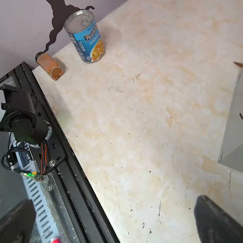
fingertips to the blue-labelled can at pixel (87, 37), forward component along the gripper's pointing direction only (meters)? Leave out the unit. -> 0.426
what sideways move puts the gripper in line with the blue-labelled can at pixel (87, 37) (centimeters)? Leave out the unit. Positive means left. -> 6.6
